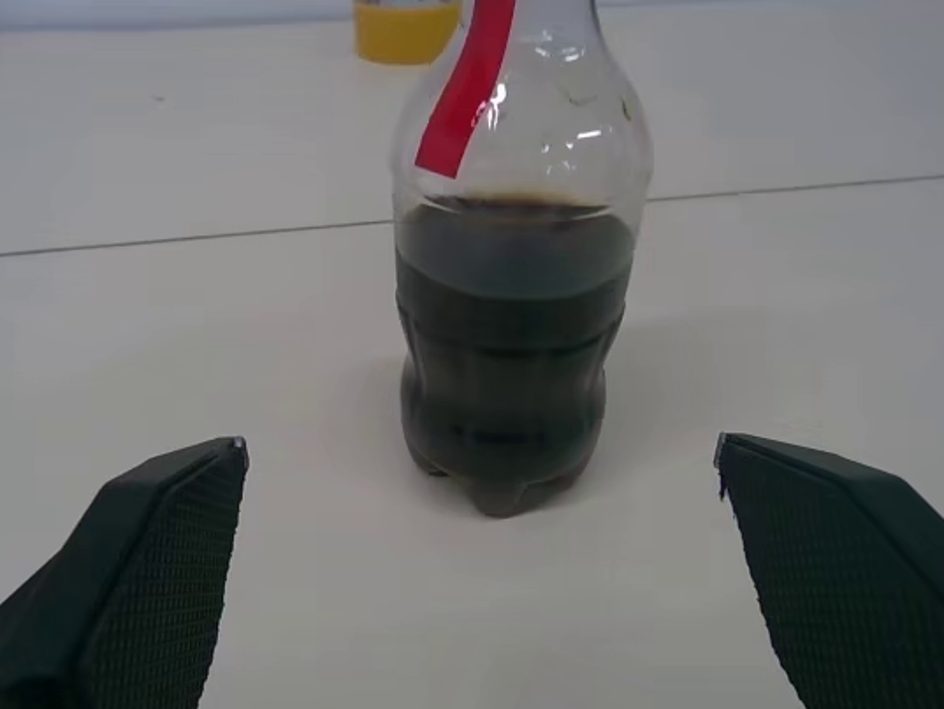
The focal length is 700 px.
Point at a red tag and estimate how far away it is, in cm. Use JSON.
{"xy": [468, 83], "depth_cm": 15.4}
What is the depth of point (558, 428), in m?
0.191
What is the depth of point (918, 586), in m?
0.063
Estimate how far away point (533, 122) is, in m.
0.156
